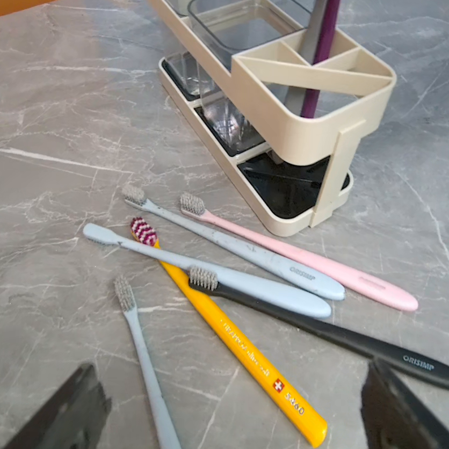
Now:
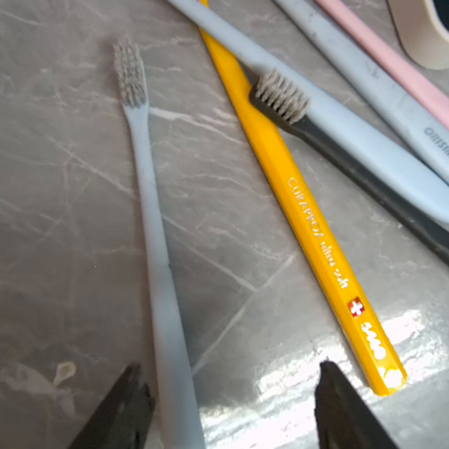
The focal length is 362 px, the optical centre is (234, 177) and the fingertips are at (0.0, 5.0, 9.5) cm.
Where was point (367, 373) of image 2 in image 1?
[300, 430]
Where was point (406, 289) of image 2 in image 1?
[315, 368]
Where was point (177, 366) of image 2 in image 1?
out of view
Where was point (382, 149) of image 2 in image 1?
[270, 287]
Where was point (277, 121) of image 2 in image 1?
[206, 292]
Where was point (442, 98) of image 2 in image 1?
[297, 248]
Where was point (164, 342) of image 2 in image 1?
out of view
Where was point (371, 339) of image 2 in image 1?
[294, 404]
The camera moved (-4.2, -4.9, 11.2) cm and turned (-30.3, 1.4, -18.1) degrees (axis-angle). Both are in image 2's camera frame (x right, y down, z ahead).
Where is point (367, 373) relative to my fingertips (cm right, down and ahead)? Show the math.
Same point in image 1: (300, 430)
Lens distortion: small
Without the rotation = (300, 430) rotated by (30.3, -1.4, 18.1) degrees = (240, 213)
Parallax in y = 213 - 373 = -160 px
Pixels from centre = 213 - 177 = 36 px
Depth = (focal length · move down - pixels from centre · move ahead) / parallax = (362 · (-4.9) - 36 · 11.2) / (-160) = (-1773.8 - 403.2) / (-160) = -2177 / (-160) = 13.6 cm
Right of the camera ≈ 5.0 cm
Down from the camera ≈ 6.9 cm
From the fingertips = (right, down, depth) - fingertips = (5.0, 6.9, 13.6) - (0.0, 5.0, 9.5) = (5.0, 1.9, 4.1) cm
Between the fingers? no
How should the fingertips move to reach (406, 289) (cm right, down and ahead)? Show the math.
Same point in image 1: (315, 368)
Lens distortion: small
Without the rotation = (315, 368) rotated by (30.3, -1.4, 18.1) degrees = (269, 176)
Parallax in x = 269 - 406 = -137 px
Pixels from centre = 269 - 234 = 35 px
Depth = (focal length · move right - pixels from centre · move ahead) / parallax = (362 · (-4.2) - 35 · 11.2) / (-137) = (-1520.4 - 392) / (-137) = -1912.4 / (-137) = 14.0 cm
Right of the camera ≈ 6.6 cm
Down from the camera ≈ 4.0 cm
From the fingertips = (right, down, depth) - fingertips = (6.6, 4.0, 14.0) - (0.0, 5.0, 9.5) = (6.6, -1.0, 4.5) cm
Between the fingers? no
